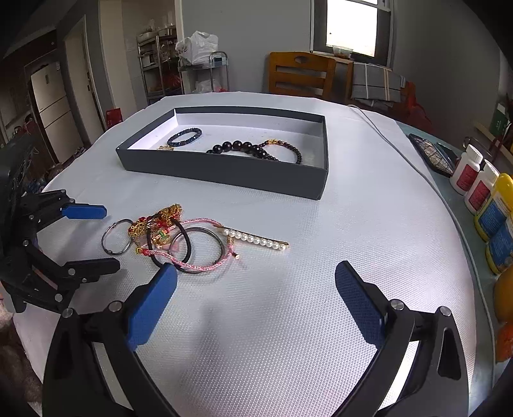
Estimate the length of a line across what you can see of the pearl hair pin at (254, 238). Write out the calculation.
Actual span: about 5.8 cm
Edges: (223, 231), (288, 247)
Span in pixels = sqrt((288 - 223)^2 + (247 - 231)^2) = 67 px
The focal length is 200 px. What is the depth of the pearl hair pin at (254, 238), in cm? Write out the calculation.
Distance = focal length * actual span / span in pixels = 200 * 5.8 / 67 = 17.3 cm
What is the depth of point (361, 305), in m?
0.074
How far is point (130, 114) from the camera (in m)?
1.900
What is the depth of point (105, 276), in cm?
14.2
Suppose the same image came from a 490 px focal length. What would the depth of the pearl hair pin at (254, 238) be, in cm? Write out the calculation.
Distance = focal length * actual span / span in pixels = 490 * 5.8 / 67 = 42.4 cm
